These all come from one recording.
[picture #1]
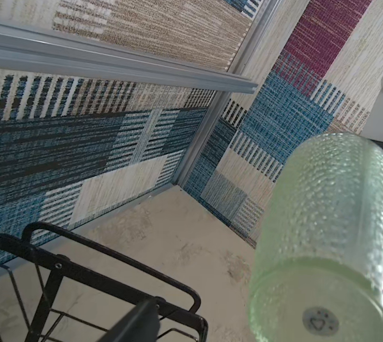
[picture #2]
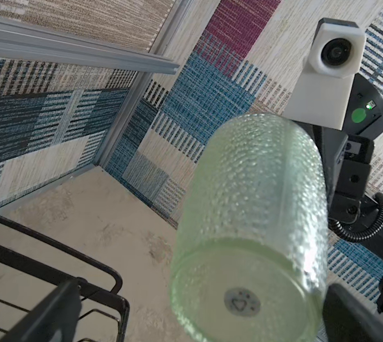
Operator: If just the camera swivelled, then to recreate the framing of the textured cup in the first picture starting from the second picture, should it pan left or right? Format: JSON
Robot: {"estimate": "left"}
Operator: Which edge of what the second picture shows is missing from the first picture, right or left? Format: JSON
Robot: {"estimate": "right"}
